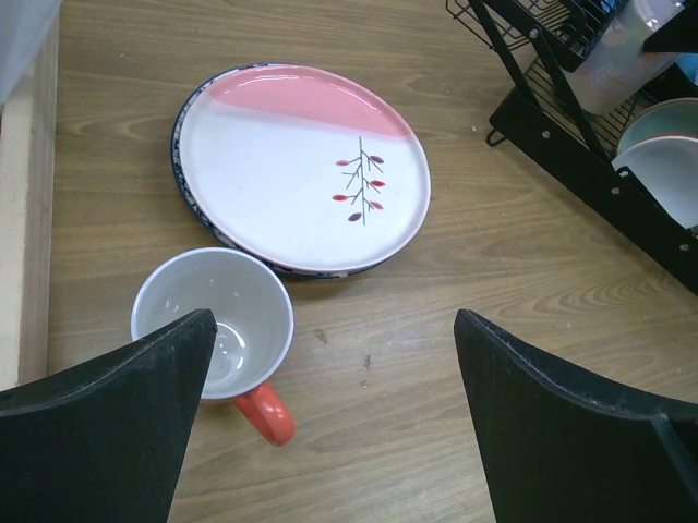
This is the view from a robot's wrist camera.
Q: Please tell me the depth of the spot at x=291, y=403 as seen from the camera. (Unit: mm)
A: 319 millimetres
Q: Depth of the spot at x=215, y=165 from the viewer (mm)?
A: 324 millimetres
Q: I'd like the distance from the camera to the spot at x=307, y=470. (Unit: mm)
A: 305 millimetres
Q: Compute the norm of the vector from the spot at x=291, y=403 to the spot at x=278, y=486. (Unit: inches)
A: 2 inches
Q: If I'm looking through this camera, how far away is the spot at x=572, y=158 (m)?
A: 0.45 metres
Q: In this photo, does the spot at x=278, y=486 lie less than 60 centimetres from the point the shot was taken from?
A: yep
